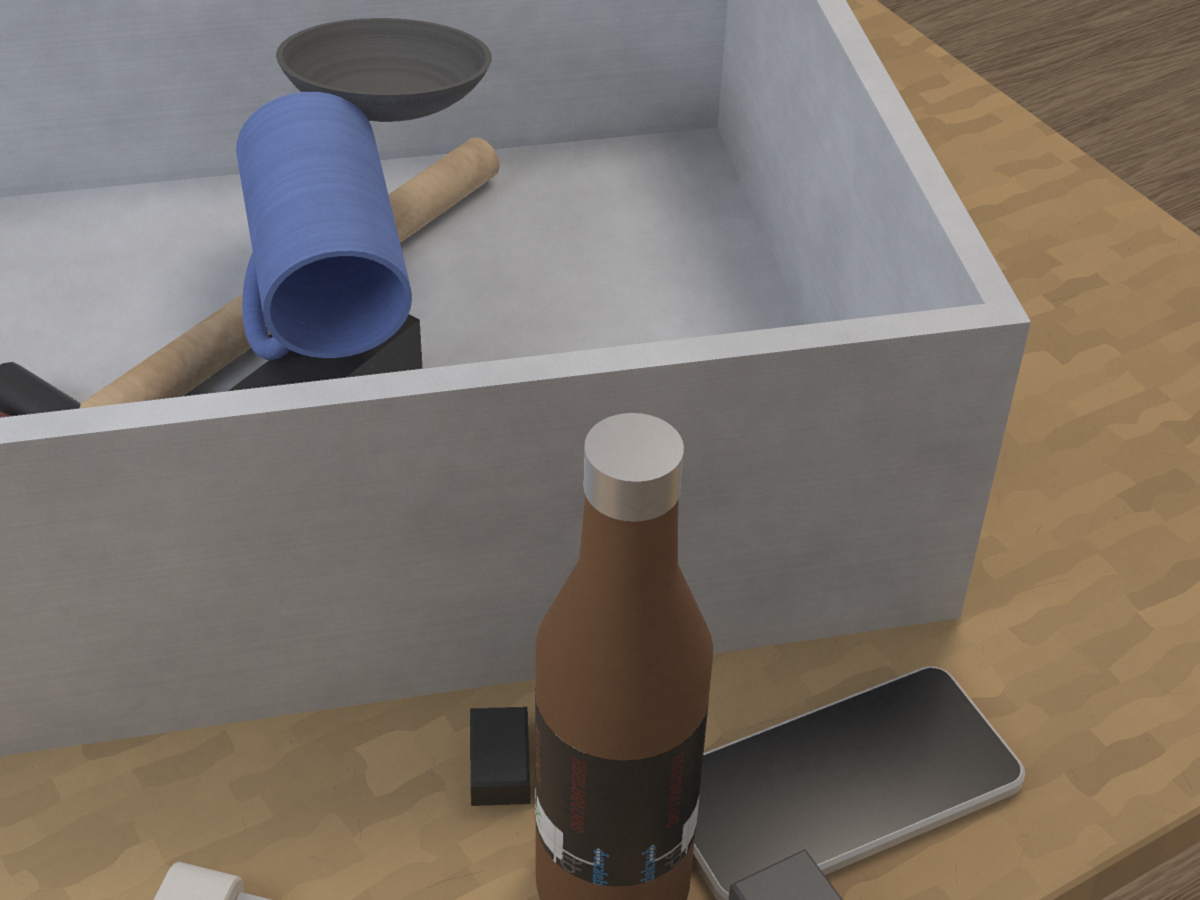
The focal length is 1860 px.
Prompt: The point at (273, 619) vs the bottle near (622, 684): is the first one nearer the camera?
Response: No

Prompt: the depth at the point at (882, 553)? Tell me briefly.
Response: 78.0 centimetres, roughly.

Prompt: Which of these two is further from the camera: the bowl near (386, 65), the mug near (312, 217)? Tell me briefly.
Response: I'd go with the bowl.

